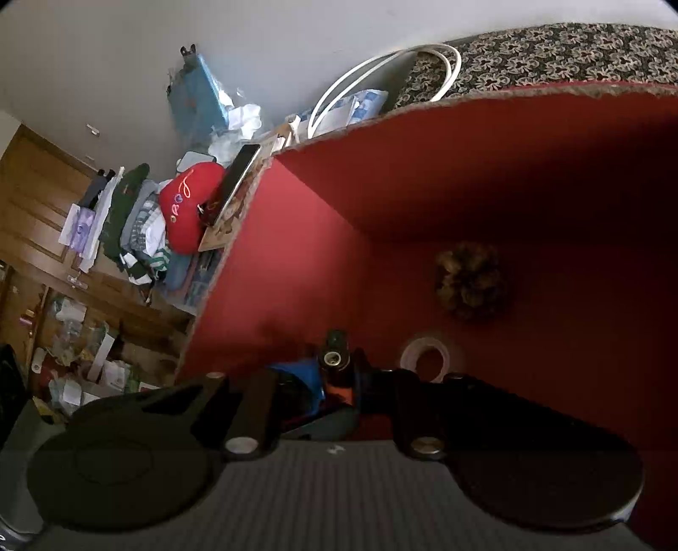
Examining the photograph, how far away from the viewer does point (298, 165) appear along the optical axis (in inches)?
7.94

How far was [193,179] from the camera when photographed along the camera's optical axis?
0.551 meters

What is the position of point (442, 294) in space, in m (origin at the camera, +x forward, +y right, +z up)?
(0.183, 0.063, -0.010)

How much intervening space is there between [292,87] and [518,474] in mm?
679

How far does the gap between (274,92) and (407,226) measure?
0.536 m

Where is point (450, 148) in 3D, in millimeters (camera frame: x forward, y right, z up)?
(142, 57, 65)

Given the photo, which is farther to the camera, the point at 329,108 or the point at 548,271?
the point at 329,108

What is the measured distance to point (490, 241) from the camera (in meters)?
0.200

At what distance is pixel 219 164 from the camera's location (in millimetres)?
589

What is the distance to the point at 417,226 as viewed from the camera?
22.4cm

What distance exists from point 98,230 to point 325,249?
0.927 metres

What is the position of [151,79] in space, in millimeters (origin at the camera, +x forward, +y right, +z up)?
(621, -500, 536)

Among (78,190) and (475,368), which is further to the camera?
(78,190)

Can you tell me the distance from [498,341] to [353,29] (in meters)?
0.488

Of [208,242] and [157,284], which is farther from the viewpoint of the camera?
[157,284]

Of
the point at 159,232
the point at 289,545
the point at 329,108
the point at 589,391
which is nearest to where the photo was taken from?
the point at 289,545

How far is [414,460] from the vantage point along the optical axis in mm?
51

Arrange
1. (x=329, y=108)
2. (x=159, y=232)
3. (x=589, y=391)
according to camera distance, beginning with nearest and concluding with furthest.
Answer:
(x=589, y=391), (x=329, y=108), (x=159, y=232)

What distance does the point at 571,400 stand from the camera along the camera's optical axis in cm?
13.1

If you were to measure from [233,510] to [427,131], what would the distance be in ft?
0.518

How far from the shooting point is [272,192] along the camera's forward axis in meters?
0.201

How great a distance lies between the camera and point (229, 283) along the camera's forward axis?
0.182 metres

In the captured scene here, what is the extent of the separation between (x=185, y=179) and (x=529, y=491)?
645 mm
